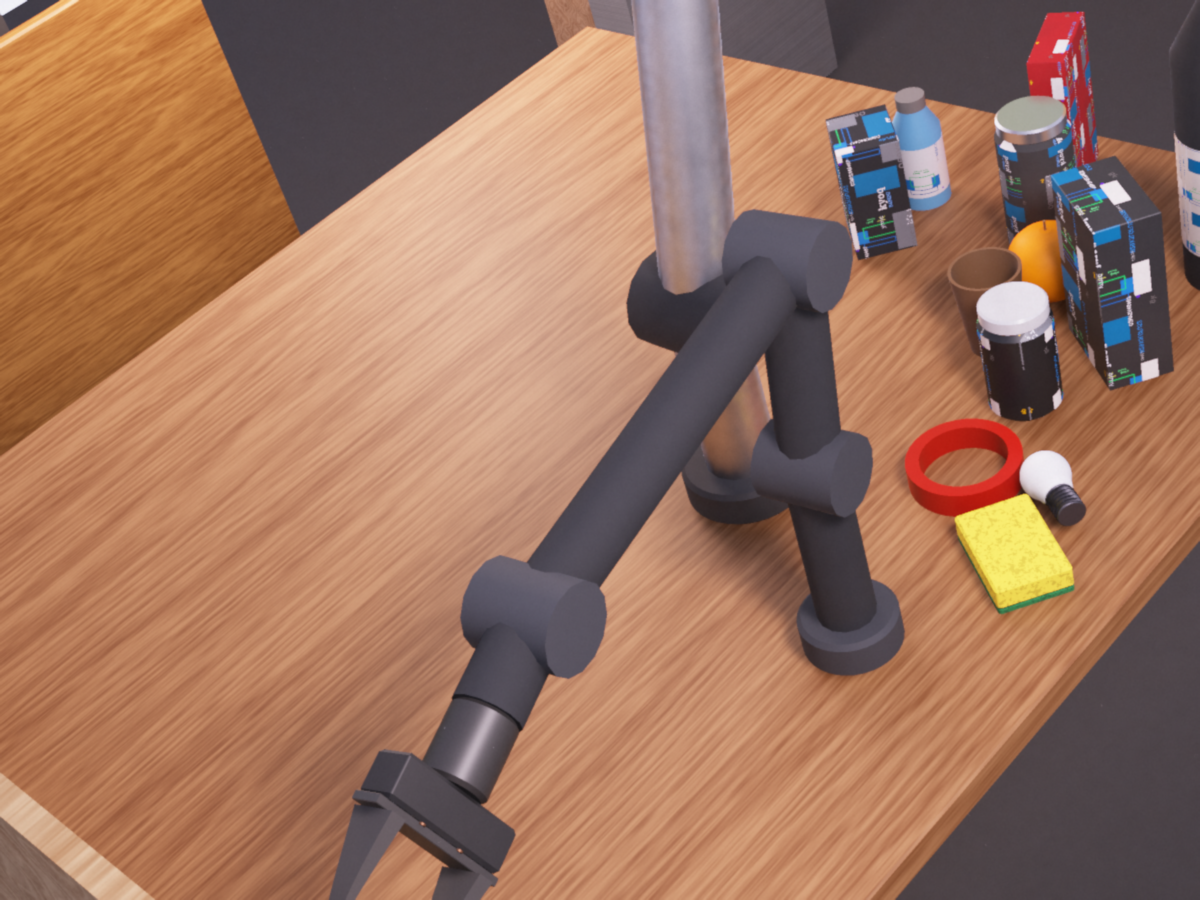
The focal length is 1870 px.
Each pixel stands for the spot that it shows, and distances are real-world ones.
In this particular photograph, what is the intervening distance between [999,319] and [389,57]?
3386 millimetres

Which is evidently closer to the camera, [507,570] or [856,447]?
[507,570]

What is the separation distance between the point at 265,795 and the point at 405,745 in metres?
0.122

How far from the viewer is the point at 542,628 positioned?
1134 mm

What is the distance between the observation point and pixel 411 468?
1.826 metres

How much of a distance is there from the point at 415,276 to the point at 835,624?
813 millimetres

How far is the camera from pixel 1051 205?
5.845 ft

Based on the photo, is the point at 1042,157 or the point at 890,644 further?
the point at 1042,157

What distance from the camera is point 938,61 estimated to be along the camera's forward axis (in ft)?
13.239

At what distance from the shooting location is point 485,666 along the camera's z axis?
113.8 cm

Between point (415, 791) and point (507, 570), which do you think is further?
point (507, 570)

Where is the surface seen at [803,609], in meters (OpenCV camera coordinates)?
(0.162, 0.127, 1.495)

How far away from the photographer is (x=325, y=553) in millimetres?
1759

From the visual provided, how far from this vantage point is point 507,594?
1154 mm

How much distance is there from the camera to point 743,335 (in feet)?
4.091

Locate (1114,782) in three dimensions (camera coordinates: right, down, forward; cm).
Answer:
(68.4, 44.2, 249.1)

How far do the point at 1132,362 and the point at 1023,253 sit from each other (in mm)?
161
